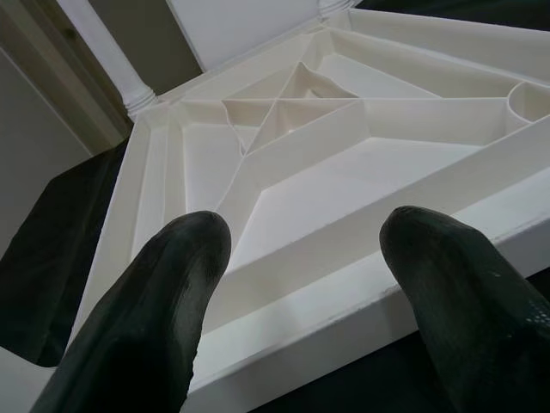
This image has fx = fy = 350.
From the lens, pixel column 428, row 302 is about 8.0 cm away.
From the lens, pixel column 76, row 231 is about 37.1 cm away.
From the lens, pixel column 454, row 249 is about 7.0 cm away.
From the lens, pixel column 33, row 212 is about 49.0 cm away.
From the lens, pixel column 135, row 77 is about 46.5 cm away.
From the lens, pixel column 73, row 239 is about 35.7 cm away.
